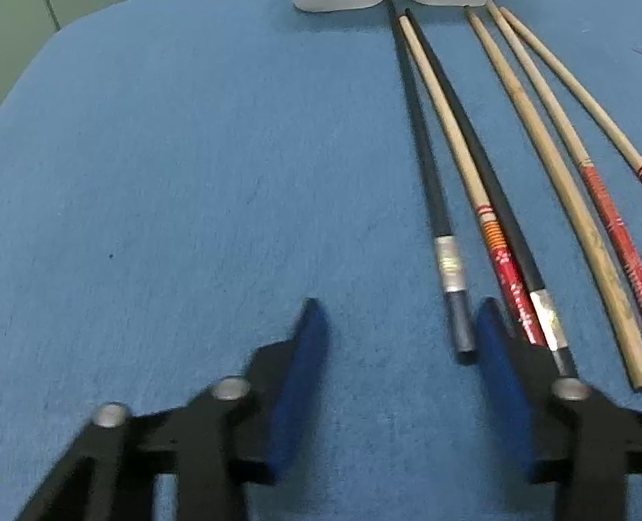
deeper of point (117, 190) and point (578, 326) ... Point (117, 190)
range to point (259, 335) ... 12.8 cm
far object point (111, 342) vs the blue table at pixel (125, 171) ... The blue table at pixel (125, 171)
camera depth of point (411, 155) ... 15.7 cm
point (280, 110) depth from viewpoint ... 18.3 cm
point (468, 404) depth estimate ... 10.7 cm
